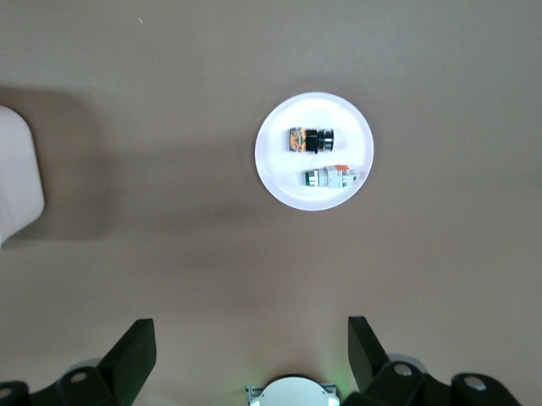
Prompt: Name the horizontal side of the orange switch at column 311, row 140, as seen in the picture, where the gripper is.
A: left
B: right
Response: A

Prompt: Is the gripper to the left or right of the white plate at column 279, row 182 in the image?
A: right
B: left
Response: B

Prompt: Does a 80 centimetres forward stroke of the gripper carry the fingertips past the white plate at column 279, row 182?
A: No
B: Yes
Response: B

